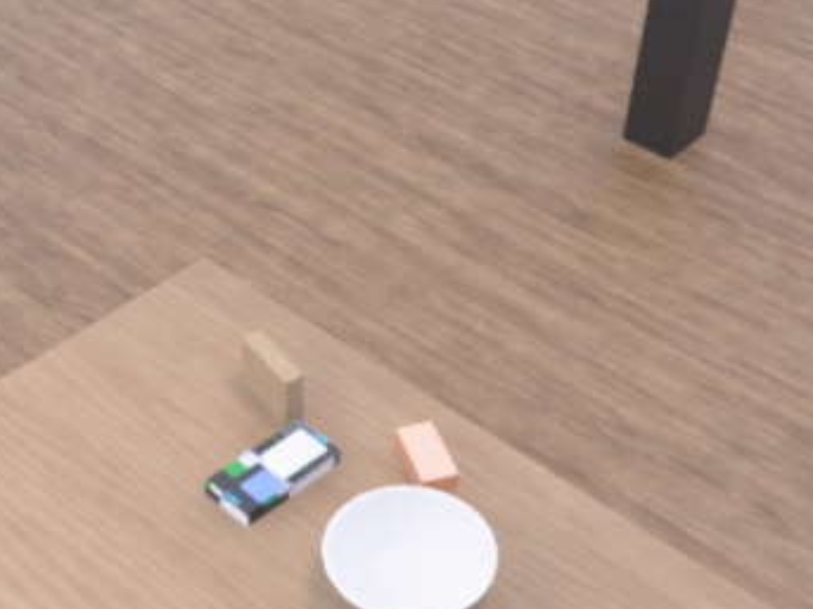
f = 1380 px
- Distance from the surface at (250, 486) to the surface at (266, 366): 103 millimetres
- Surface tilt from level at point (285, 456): 0°
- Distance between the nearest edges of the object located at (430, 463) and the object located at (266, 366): 76 millimetres
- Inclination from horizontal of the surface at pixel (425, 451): 1°
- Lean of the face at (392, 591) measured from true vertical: 90°
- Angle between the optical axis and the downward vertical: 51°
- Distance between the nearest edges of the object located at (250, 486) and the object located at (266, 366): 9 millimetres
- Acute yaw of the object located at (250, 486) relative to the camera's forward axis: 41°
